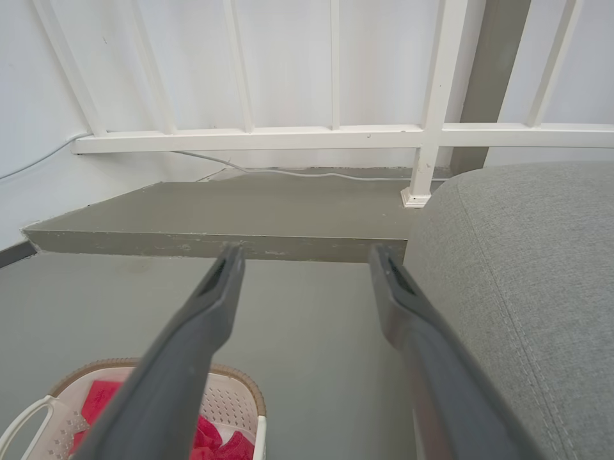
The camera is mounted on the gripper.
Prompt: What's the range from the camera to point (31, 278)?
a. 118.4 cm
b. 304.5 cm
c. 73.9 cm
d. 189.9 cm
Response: c

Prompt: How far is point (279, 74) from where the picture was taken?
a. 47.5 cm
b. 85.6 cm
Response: b

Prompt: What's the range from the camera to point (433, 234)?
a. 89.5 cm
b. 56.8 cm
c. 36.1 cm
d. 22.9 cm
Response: c

